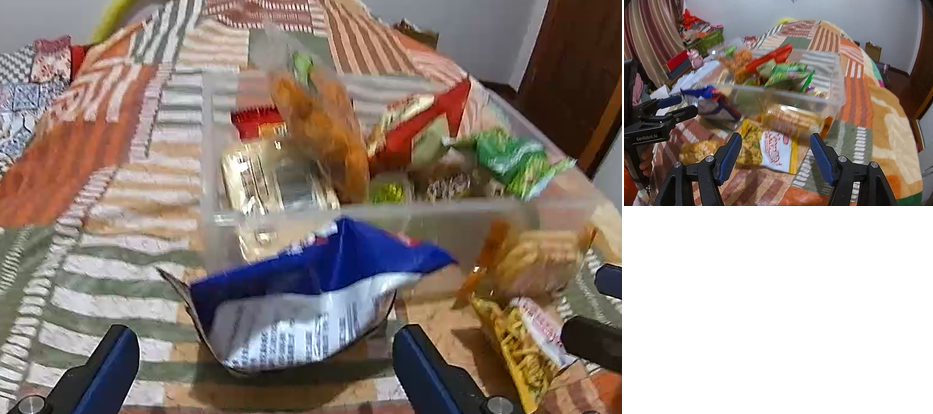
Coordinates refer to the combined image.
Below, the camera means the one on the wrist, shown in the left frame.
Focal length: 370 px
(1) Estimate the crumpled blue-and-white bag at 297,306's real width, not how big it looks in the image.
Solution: 0.038 m
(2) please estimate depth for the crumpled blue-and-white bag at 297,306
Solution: 0.119 m
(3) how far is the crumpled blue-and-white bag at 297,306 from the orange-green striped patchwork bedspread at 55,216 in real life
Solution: 0.196 m
